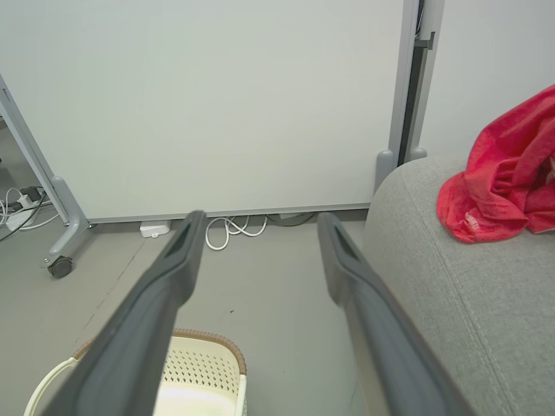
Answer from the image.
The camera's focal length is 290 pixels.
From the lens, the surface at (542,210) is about 27 cm away.
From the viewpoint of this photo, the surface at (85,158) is 77 cm away.
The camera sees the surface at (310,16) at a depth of 57 cm.
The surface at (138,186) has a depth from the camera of 82 cm.
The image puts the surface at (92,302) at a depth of 71 cm.
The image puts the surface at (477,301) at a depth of 24 cm.
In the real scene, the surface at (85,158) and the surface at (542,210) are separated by 96 cm, point to point.
